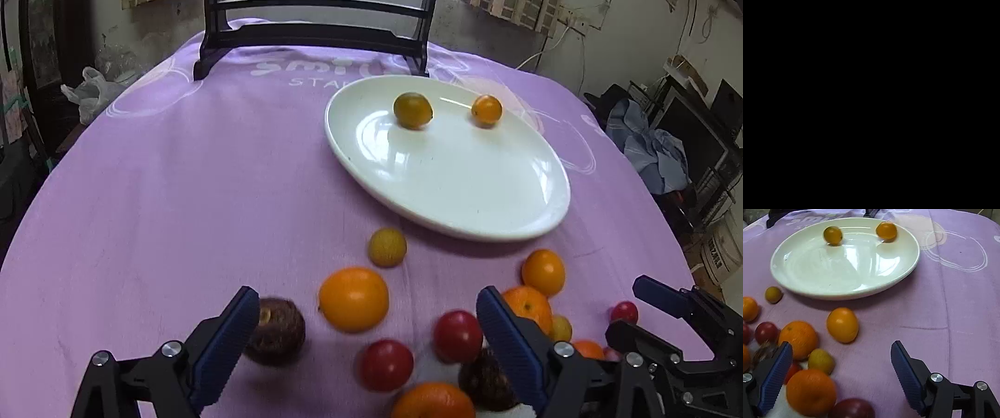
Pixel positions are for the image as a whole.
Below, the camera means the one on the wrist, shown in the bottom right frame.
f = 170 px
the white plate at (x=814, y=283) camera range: 243 mm.
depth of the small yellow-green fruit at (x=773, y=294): 218 mm.
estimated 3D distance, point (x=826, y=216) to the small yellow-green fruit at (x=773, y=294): 331 mm.
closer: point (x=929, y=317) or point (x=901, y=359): Point (x=901, y=359).
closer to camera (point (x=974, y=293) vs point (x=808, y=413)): Point (x=808, y=413).
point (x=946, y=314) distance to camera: 215 mm.
